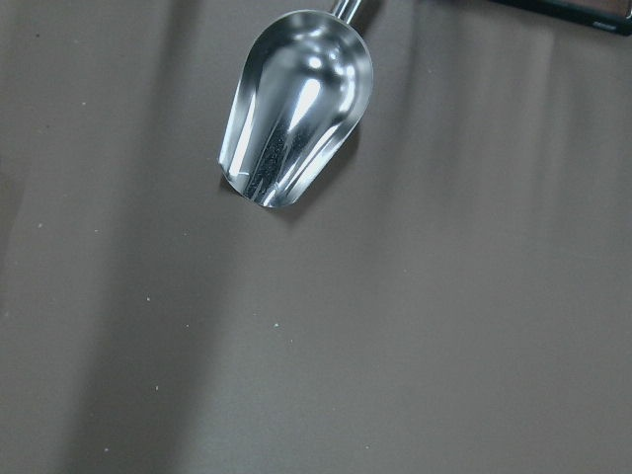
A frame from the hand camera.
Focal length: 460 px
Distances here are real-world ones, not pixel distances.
Can you estimate how far the spot at (137, 289) is from the spot at (230, 255)? Roughly is fine. Reply in plain English.
Answer: About 8 cm.
Is distance camera to the spot at (137, 289) smaller than 83 cm?
Answer: yes
depth of the spot at (230, 255)
Roughly is fine. Reply in plain English.
Answer: Roughly 37 cm from the viewpoint.
Range to the spot at (279, 20)? Roughly is fine. Reply in plain English.
Answer: Close to 34 cm.
Can you tell how far the spot at (200, 300) is from the camera? Roughly is fine. Reply in plain English.
Answer: Roughly 36 cm.
Need depth of the spot at (469, 362) from the camera. Roughly is fine. Reply in plain English.
Answer: Maybe 37 cm.
Guess how far the spot at (234, 82) is from the lens. Roughly is fine. Reply in plain English.
Answer: Estimated at 38 cm.
